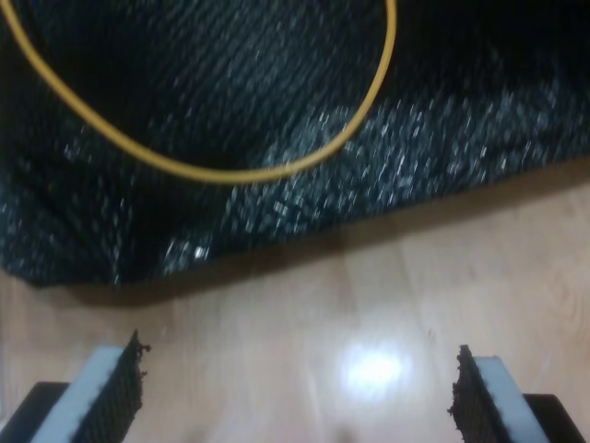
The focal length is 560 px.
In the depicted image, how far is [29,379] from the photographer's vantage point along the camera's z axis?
34.3 cm

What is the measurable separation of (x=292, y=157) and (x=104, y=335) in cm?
16.1

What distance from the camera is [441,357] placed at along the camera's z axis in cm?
33.8

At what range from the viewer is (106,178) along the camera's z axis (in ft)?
1.154

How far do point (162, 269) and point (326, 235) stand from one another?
105 millimetres

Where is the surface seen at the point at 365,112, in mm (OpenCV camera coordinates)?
(40, -67, 350)

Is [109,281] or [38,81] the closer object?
[109,281]

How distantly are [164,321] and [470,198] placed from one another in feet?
0.692

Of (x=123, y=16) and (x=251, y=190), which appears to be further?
(x=123, y=16)

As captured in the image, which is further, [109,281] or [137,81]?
[137,81]

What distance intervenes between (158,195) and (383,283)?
0.151 m

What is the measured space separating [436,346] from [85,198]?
0.764ft

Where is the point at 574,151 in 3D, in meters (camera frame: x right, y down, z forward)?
(0.165, -0.041, 0.342)

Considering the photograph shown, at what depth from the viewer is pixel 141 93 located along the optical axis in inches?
14.52

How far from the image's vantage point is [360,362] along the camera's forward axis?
339mm

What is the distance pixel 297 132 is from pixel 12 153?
0.605 ft

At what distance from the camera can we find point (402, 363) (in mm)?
338

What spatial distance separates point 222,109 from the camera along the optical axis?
1.186ft

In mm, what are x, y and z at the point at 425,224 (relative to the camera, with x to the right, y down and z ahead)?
(80, 3, 363)

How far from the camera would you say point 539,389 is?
33.0cm

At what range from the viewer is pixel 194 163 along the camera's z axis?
1.149ft
